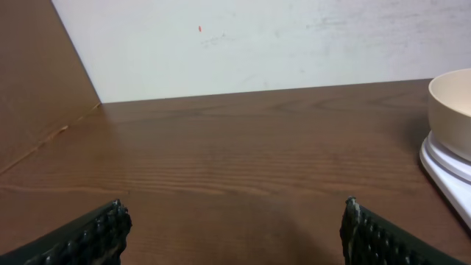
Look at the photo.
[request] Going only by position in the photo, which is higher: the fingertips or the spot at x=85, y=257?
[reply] The fingertips
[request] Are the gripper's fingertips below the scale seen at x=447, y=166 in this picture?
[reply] Yes
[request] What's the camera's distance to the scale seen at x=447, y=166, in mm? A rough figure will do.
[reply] Approximately 270 millimetres
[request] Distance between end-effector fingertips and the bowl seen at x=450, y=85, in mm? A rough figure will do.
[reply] Approximately 371 millimetres
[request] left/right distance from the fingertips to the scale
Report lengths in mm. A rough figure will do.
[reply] 240 millimetres right
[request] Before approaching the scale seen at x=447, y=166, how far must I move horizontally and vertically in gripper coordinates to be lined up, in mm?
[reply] 240 millimetres right; 81 millimetres down
